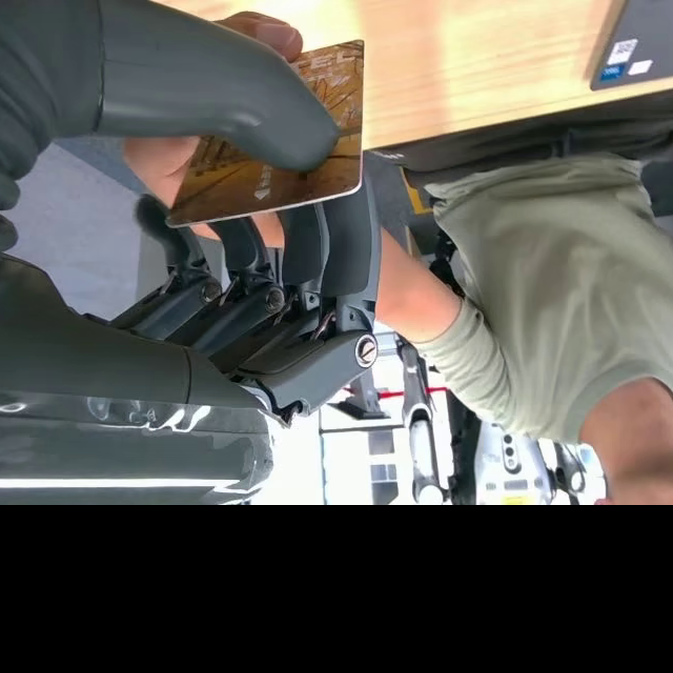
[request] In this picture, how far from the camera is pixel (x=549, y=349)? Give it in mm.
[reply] 598 mm
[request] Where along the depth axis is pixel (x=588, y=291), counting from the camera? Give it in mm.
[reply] 598 mm
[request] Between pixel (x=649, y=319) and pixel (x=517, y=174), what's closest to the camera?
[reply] Pixel (x=649, y=319)
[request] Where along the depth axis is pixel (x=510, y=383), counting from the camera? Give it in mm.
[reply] 619 mm
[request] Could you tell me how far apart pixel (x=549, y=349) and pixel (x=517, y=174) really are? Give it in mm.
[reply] 278 mm
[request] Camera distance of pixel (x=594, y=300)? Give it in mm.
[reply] 595 mm
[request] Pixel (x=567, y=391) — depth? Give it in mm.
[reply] 588 mm
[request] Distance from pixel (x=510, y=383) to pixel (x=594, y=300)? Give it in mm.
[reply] 158 mm
